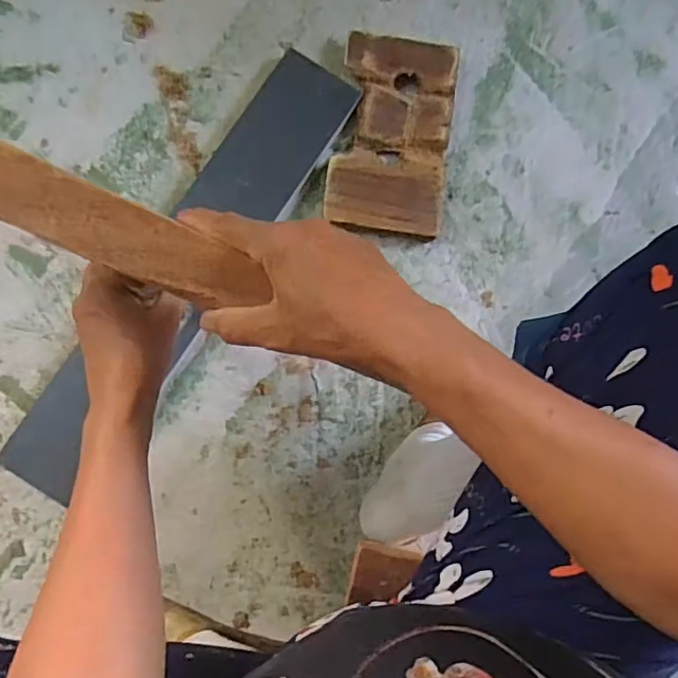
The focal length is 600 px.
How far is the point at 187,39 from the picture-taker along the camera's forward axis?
0.637 meters

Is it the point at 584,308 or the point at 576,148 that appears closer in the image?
the point at 584,308

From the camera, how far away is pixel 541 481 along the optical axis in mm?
288

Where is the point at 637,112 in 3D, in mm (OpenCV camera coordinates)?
(333, -252, 668)

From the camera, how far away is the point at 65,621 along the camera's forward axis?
0.315 meters

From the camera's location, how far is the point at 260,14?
0.644m

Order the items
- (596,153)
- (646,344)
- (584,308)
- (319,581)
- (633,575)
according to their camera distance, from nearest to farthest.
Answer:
(633,575) → (646,344) → (584,308) → (319,581) → (596,153)

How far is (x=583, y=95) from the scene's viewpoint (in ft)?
2.182

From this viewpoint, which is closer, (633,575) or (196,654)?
(633,575)

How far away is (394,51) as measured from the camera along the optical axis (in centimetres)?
63.4

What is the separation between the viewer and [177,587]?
596 millimetres

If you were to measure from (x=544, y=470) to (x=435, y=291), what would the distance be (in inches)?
14.83

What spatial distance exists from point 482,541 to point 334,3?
0.571 meters

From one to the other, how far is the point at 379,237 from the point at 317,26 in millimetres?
239

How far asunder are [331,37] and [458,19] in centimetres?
14.3

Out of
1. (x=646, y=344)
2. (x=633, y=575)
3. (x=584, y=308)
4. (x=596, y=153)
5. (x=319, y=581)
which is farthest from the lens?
(x=596, y=153)

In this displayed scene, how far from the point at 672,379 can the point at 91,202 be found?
1.034ft

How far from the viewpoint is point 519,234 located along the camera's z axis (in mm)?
654

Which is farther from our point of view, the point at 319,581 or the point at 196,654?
the point at 319,581

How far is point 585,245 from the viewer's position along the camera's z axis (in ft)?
2.147

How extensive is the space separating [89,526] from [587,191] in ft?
1.926

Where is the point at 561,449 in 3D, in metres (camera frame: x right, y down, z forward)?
(0.104, 0.052, 0.281)

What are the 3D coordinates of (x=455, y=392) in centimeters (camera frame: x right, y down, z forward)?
(5.8, 2.7, 29.6)
